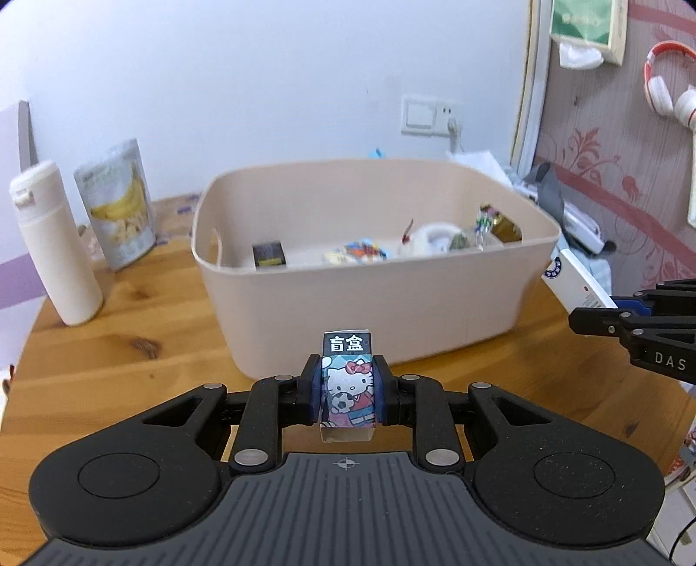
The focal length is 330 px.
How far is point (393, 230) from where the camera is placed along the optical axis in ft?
1.303

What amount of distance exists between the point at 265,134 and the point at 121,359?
480 millimetres

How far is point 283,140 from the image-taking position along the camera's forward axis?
58.4 centimetres

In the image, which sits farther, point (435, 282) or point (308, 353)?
point (308, 353)

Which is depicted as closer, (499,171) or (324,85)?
(499,171)

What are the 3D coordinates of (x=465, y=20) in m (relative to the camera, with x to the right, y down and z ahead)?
(0.276, -0.613, 0.527)

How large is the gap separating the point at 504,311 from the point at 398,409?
196 millimetres

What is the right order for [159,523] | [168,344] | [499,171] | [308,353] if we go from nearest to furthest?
[159,523] → [308,353] → [168,344] → [499,171]

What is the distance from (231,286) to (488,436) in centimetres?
14.3

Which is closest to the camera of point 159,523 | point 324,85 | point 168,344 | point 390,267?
point 159,523

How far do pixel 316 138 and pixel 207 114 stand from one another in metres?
0.222

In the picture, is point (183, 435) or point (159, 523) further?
point (183, 435)

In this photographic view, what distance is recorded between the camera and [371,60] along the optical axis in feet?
1.770

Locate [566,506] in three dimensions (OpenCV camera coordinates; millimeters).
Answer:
(40, 40, 38)

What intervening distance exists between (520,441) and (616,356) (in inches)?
13.33

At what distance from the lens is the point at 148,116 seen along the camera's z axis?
0.449 meters

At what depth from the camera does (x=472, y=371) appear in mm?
261

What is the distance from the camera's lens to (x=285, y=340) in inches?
7.99

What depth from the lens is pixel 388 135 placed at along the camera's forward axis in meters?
0.657

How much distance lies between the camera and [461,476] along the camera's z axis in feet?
0.178

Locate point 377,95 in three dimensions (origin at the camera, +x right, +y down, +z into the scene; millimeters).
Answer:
(64, -393, 592)

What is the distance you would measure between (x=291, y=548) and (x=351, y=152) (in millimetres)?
694

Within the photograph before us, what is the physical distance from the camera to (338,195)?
356 millimetres
